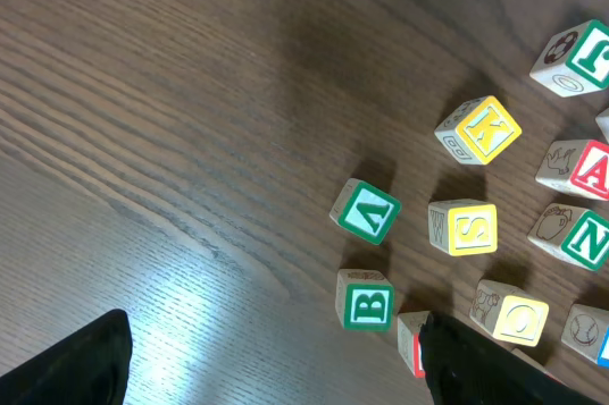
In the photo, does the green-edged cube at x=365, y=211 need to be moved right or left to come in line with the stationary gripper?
left
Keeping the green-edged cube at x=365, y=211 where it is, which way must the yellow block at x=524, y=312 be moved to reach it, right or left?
left
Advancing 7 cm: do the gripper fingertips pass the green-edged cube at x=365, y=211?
No
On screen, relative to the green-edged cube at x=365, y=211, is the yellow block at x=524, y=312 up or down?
down
